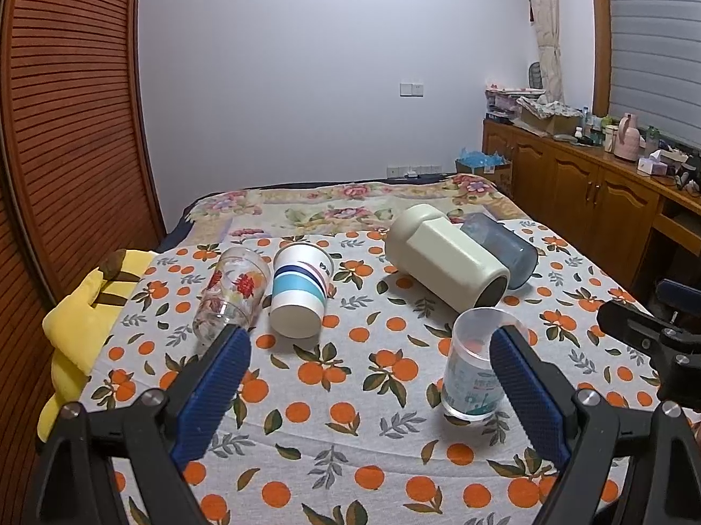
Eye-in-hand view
> If the paper cup near <304, 267> and the yellow plush toy near <107, 282> got mixed up and traded places, where would the yellow plush toy near <107, 282> sit relative to the paper cup near <304, 267> afterward, right or left?
right
> Dragging the mouse pointer from the yellow plush toy near <107, 282> to the paper cup near <304, 267> in this image, which way would it move, left or right?
right
